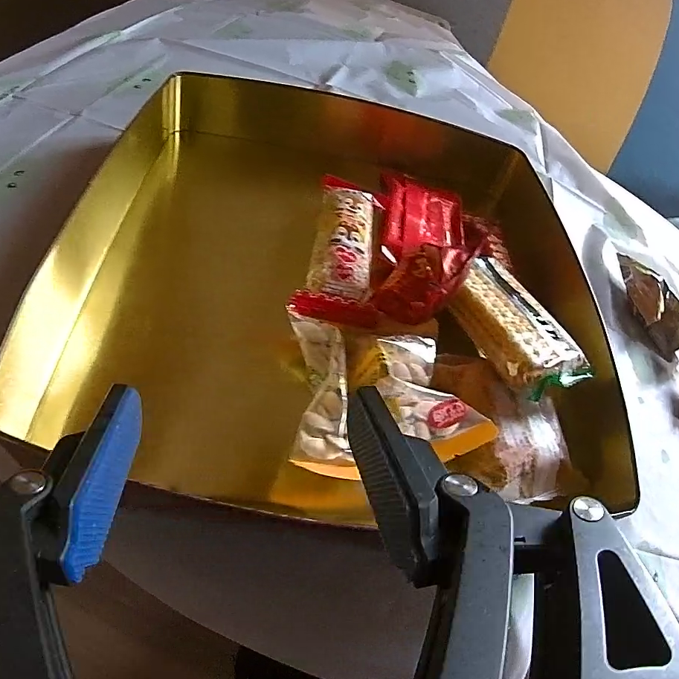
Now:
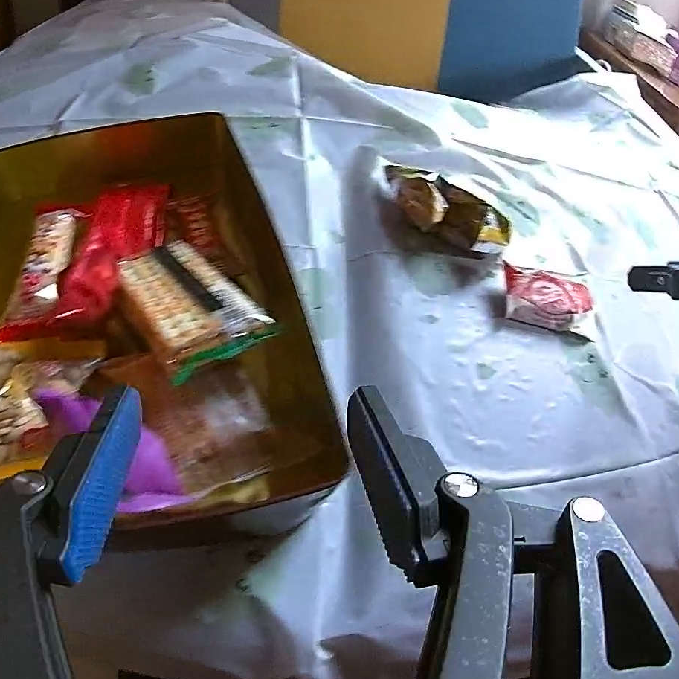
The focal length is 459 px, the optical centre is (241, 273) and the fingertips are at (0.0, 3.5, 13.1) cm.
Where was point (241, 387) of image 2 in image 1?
[550, 415]
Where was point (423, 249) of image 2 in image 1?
[637, 338]
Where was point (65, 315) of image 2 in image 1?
[394, 304]
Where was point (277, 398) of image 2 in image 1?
[569, 433]
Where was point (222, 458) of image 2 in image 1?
[535, 476]
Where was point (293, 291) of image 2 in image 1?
[604, 341]
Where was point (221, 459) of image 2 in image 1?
[534, 478]
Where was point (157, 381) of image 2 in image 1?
[491, 389]
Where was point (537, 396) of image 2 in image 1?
out of view
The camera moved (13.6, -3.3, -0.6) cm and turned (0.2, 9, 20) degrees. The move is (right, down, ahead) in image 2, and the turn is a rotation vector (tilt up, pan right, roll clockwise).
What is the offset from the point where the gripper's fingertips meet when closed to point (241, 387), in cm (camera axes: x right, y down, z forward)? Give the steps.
Same point in image 1: (550, 415)
Lens distortion: too large to triangulate
Depth by eye ≈ 20.6 cm
Right of the camera = (x - centre x) · depth / focal length = (241 - 241) · 20.6 / 459 = 0.0 cm
Down from the camera = (y - centre y) · depth / focal length = (387 - 273) · 20.6 / 459 = 5.1 cm
From the fingertips = (right, down, depth) - fingertips = (0.0, 5.1, 20.6) - (0.0, 3.5, 13.1) = (0.0, 1.6, 7.5) cm
Is that point where the fingertips would close? no
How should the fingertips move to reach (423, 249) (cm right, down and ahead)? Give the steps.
Same point in image 1: (637, 338)
Lens distortion: too large to triangulate
Depth by eye ≈ 30.8 cm
Right of the camera ≈ 12.9 cm
Down from the camera ≈ -1.8 cm
From the fingertips = (right, down, depth) - fingertips = (12.9, -1.8, 30.8) - (0.0, 3.5, 13.1) = (12.9, -5.3, 17.7) cm
Is that point where the fingertips would close? no
